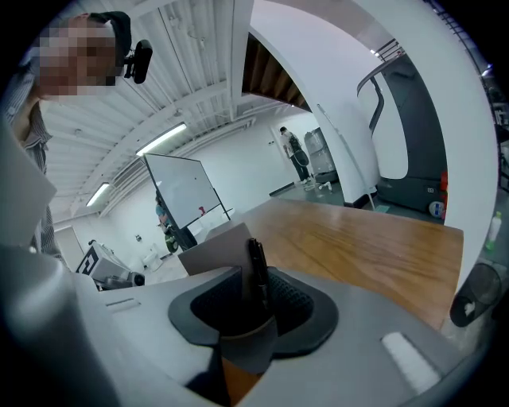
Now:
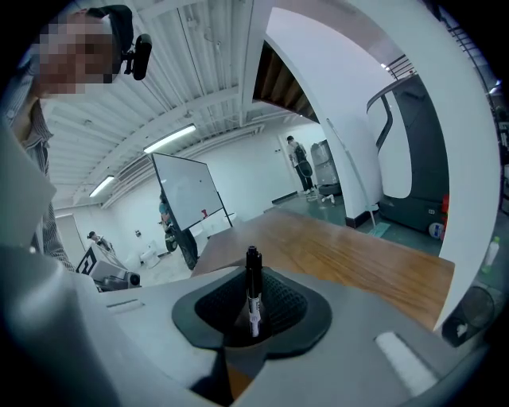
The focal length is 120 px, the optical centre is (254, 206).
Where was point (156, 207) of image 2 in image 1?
[153, 210]
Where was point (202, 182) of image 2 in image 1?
[197, 179]
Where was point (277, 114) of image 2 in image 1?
[268, 106]
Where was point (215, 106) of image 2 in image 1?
[205, 102]
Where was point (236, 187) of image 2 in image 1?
[232, 183]
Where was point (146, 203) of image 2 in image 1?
[143, 207]
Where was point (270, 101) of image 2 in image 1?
[260, 93]
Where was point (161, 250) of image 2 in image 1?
[163, 252]
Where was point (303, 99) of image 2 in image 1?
[293, 89]
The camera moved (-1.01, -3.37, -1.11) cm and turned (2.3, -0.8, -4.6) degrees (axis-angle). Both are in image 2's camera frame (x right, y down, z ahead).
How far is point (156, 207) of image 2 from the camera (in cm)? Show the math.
In image 1: (153, 210)
Lens distortion: too large to triangulate
Depth by eye ≈ 309.1 cm
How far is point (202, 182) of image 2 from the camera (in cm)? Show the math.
In image 1: (197, 179)
Lens distortion: small
Corrected for the turn = (197, 179) rotated by (-2.3, 0.8, 4.6) degrees = (202, 180)
Shift in y = 180 - 182 = -2 px, too small to triangulate
Depth by eye ≈ 179.4 cm
